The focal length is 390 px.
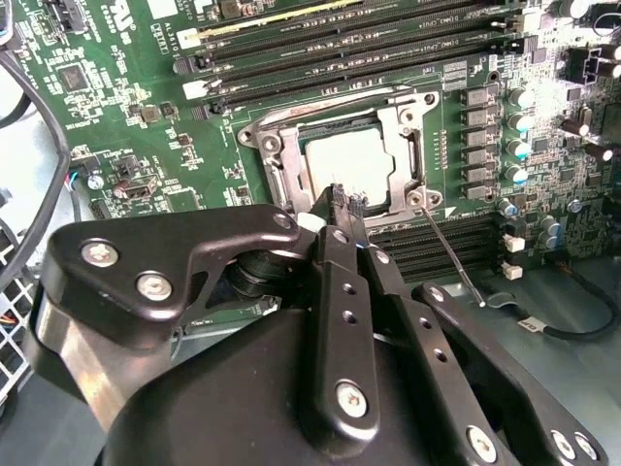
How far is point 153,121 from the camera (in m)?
0.193

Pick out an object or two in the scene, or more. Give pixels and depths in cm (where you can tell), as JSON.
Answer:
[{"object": "thin wire lever", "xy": [455, 258]}, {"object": "cpu cover", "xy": [406, 146], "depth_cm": 19.6}]

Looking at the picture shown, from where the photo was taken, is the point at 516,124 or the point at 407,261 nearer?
the point at 516,124

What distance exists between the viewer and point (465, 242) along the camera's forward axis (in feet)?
0.759

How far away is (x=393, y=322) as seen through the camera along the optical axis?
0.099m

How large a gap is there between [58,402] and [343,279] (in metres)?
0.224

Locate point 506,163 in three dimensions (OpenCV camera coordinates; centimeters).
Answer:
(10.9, -3.7, 21.0)

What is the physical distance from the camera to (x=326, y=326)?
79mm

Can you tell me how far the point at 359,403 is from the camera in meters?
0.065

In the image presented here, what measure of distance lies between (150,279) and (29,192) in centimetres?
20.5

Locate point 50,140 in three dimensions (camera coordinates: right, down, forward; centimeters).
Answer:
(-14.3, -5.0, 21.0)

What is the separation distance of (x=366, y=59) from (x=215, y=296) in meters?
0.134

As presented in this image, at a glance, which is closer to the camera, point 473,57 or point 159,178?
point 473,57

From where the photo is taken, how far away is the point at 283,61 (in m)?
0.179

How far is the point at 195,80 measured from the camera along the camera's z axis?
7.22 inches

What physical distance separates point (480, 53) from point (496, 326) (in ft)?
0.479

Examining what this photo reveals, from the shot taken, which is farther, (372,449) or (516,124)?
(516,124)

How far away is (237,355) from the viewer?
0.235 ft
